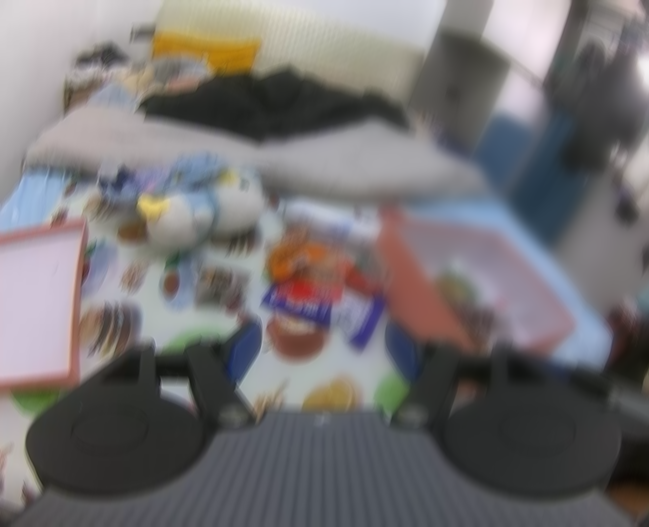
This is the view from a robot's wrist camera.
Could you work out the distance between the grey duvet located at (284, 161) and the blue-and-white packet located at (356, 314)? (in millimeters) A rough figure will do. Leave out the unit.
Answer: 405
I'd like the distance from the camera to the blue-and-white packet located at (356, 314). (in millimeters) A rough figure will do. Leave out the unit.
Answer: 462
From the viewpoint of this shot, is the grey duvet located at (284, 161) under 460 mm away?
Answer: No.
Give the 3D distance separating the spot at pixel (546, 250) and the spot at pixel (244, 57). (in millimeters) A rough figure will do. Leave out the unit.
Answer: 2730
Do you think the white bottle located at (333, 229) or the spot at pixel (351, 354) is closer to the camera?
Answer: spot at pixel (351, 354)
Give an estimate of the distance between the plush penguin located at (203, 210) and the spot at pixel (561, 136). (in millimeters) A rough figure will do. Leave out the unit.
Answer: 2714
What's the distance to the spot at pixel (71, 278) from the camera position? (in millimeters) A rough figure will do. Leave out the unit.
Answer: 356
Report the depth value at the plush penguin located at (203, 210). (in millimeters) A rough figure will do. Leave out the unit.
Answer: 457
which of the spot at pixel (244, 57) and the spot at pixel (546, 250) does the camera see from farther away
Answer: spot at pixel (546, 250)
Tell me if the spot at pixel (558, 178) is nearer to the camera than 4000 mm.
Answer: Yes.
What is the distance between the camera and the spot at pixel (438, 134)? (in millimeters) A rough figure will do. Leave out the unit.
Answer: 2059
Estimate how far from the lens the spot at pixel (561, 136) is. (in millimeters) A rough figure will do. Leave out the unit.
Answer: 1808
